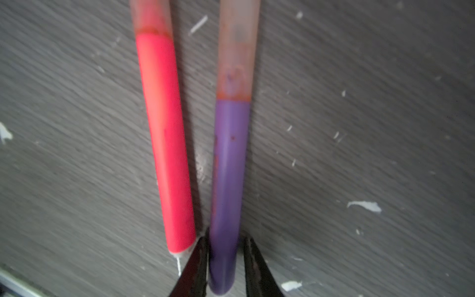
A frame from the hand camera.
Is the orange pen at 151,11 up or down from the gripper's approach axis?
Up.
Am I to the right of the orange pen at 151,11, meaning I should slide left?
yep
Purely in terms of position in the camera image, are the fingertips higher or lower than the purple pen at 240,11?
Lower.
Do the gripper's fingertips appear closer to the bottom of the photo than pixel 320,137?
Yep.
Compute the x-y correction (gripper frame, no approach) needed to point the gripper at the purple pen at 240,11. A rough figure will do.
1 cm right, 10 cm up.
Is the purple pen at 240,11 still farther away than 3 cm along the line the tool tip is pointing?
nope
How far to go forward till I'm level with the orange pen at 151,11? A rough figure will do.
2 cm forward.
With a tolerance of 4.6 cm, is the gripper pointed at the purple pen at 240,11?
nope
